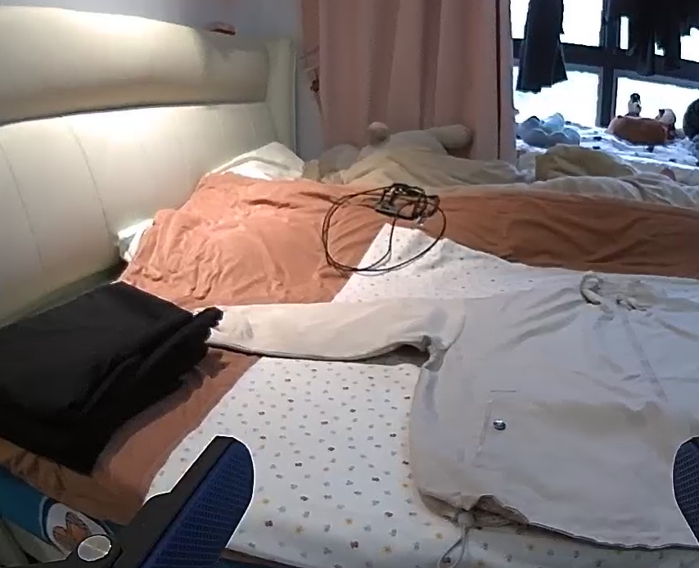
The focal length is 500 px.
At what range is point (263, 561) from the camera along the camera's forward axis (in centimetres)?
42.8

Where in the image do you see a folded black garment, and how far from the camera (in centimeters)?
(79, 370), 52.4 centimeters

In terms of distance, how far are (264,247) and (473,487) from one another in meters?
0.80

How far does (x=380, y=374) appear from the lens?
700 mm

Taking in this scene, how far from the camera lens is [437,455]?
0.50 metres

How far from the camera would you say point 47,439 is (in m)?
0.49

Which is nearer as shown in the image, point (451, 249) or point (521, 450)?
point (521, 450)

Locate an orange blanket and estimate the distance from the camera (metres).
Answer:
[259, 248], 1.123 metres

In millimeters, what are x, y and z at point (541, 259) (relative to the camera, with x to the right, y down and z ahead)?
(466, -62, 1167)

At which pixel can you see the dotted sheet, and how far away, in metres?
[324, 444], 0.544 metres

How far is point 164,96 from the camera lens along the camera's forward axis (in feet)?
4.51

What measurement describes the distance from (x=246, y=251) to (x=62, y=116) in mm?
563

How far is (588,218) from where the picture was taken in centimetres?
117.2

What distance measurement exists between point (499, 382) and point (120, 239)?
3.049 ft

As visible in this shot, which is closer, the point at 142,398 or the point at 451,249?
the point at 142,398

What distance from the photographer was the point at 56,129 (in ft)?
3.14

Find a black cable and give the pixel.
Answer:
(375, 230)

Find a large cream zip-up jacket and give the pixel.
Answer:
[629, 385]

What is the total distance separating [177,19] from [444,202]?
1.10m

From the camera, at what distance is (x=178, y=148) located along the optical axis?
1.39 metres

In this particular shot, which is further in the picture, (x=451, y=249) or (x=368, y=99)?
(x=368, y=99)

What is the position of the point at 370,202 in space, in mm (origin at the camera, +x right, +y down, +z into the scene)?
(51, -211, 1305)
